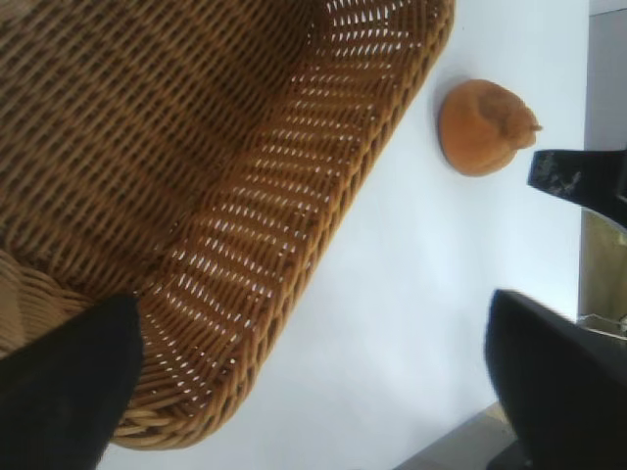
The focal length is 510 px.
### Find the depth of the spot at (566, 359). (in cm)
Roughly 9.1 centimeters.

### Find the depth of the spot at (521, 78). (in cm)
Roughly 52.6 centimeters.

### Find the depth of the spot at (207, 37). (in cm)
Roughly 27.5 centimeters.

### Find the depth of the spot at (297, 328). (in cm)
Roughly 35.9 centimeters.

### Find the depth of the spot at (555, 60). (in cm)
Roughly 57.0 centimeters.

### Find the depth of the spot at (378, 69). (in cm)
Roughly 28.0 centimeters.

